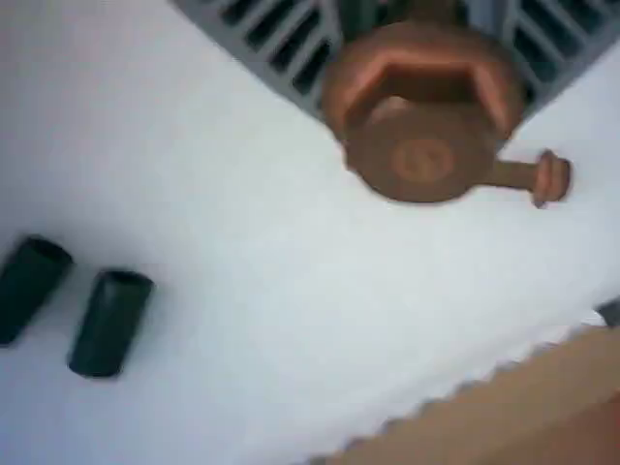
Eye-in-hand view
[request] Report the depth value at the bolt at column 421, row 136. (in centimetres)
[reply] Maybe 6.3 cm.
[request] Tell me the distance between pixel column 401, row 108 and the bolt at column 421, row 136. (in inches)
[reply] About 0.2 in.
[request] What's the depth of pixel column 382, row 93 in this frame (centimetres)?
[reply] I'd estimate 6.2 cm.
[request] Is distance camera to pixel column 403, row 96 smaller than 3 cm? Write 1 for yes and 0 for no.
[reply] 0
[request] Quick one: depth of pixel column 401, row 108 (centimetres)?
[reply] It's 6.0 cm away.
